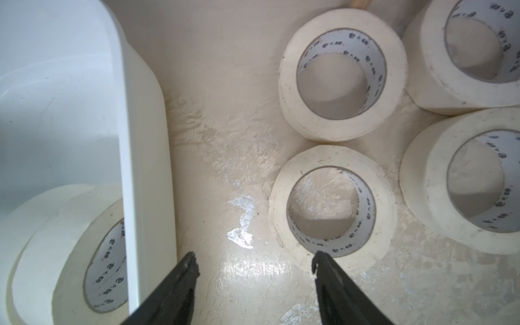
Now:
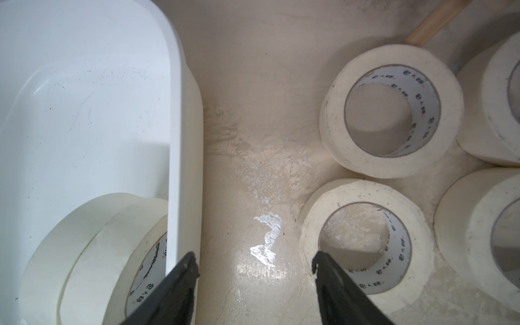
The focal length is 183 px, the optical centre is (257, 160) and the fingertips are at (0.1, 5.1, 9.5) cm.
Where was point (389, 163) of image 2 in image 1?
[344, 125]
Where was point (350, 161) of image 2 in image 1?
[307, 128]
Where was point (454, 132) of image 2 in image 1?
[401, 86]
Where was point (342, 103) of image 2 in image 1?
[294, 73]
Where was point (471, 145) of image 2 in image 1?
[422, 98]
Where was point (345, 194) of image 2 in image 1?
[306, 161]
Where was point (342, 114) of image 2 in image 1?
[295, 84]
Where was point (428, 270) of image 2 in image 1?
[393, 223]
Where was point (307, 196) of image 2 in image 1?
[276, 172]
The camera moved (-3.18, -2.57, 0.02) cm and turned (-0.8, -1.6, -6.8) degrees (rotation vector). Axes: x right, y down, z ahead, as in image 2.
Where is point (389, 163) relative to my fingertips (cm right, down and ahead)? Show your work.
Same point in image 1: (344, 125)
Lens distortion: small
Corrected for the turn = (344, 125) rotated by (0.8, 1.6, 6.8) degrees = (354, 133)
Parallax in x = 354 - 389 = -35 px
Pixels from centre = 354 - 257 = 97 px
Depth = (focal length * move right - pixels from centre * move ahead) / parallax = (183 * (-3.18) - 97 * 0.02) / (-35) = (-581.94 - 1.94) / (-35) = -583.88 / (-35) = 16.7 cm
Right of the camera = (x - centre x) * depth / focal length = (389 - 257) * 16.7 / 183 = 12.0 cm
Down from the camera = (y - centre y) * depth / focal length = (163 - 160) * 16.7 / 183 = 0.3 cm
From the fingertips = (right, down, depth) - fingertips = (12.0, 0.3, 16.7) - (0.1, 5.1, 9.5) = (11.9, -4.8, 7.2) cm
Would closing now pinch that exact spot? no
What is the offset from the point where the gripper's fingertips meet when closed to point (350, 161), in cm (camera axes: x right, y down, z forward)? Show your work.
Same point in image 1: (307, 128)
Lens distortion: small
Corrected for the turn = (307, 128) rotated by (0.8, 1.6, 6.8) degrees = (316, 132)
Parallax in x = 316 - 350 = -34 px
Pixels from centre = 316 - 257 = 59 px
Depth = (focal length * move right - pixels from centre * move ahead) / parallax = (183 * (-3.18) - 59 * 0.02) / (-34) = (-581.94 - 1.18) / (-34) = -583.12 / (-34) = 17.2 cm
Right of the camera = (x - centre x) * depth / focal length = (350 - 257) * 17.2 / 183 = 8.7 cm
Down from the camera = (y - centre y) * depth / focal length = (161 - 160) * 17.2 / 183 = 0.1 cm
From the fingertips = (right, down, depth) - fingertips = (8.7, 0.1, 17.2) - (0.1, 5.1, 9.5) = (8.6, -5.0, 7.7) cm
Would closing now pinch that exact spot? no
